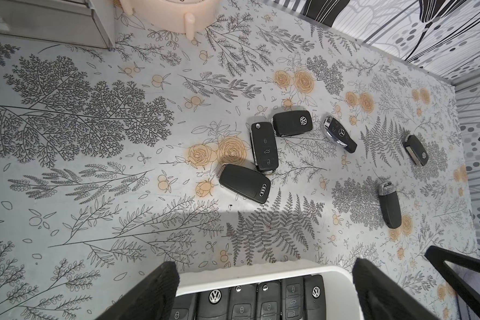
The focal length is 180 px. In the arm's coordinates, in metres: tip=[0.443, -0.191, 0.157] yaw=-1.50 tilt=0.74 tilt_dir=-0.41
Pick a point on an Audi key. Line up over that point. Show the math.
Audi key: pixel (244, 183)
Where the gripper would land: (216, 227)
Offset right in the picture ~ 0.030 m
Offset up in the picture ~ 0.051 m
Picture right, in the arm's axes = (cos(yaw), sin(yaw)) = (cos(-1.50), sin(-1.50)) = (0.071, -0.997)
Picture up, in the arm's axes = (-sin(yaw), cos(yaw)) = (0.997, 0.071)
Move = offset right * picture right + offset up * picture up = 0.030 * (0.071, -0.997) + 0.051 * (0.997, 0.071) = (0.053, -0.026) m
Target = tip + move = (0.443, -0.191) + (0.053, -0.026) = (0.496, -0.217) m
Length of the move = sqrt(0.053**2 + (-0.026)**2) = 0.059 m
Lined up before the move (within 0.02 m)? 0.059 >= 0.02, so no
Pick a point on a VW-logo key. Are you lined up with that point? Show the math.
VW-logo key: pixel (291, 123)
Where the gripper would land: (216, 227)
Offset right in the picture ~ 0.102 m
Offset up in the picture ~ 0.135 m
Picture right, in the arm's axes = (cos(yaw), sin(yaw)) = (cos(-1.50), sin(-1.50)) = (0.071, -0.997)
Picture up, in the arm's axes = (-sin(yaw), cos(yaw)) = (0.997, 0.071)
Move = offset right * picture right + offset up * picture up = 0.102 * (0.071, -0.997) + 0.135 * (0.997, 0.071) = (0.142, -0.092) m
Target = tip + move = (0.443, -0.191) + (0.142, -0.092) = (0.585, -0.283) m
Length of the move = sqrt(0.142**2 + (-0.092)**2) = 0.169 m
Lined up (within 0.02 m)? 0.169 >= 0.02, so no
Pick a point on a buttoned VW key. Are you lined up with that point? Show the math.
Buttoned VW key: pixel (264, 146)
Where the gripper would land: (216, 227)
Offset right in the picture ~ 0.057 m
Offset up in the picture ~ 0.098 m
Picture right, in the arm's axes = (cos(yaw), sin(yaw)) = (cos(-1.50), sin(-1.50)) = (0.071, -0.997)
Picture up, in the arm's axes = (-sin(yaw), cos(yaw)) = (0.997, 0.071)
Move = offset right * picture right + offset up * picture up = 0.057 * (0.071, -0.997) + 0.098 * (0.997, 0.071) = (0.102, -0.050) m
Target = tip + move = (0.443, -0.191) + (0.102, -0.050) = (0.545, -0.241) m
Length of the move = sqrt(0.102**2 + (-0.050)**2) = 0.114 m
Lined up (within 0.02 m)? 0.114 >= 0.02, so no
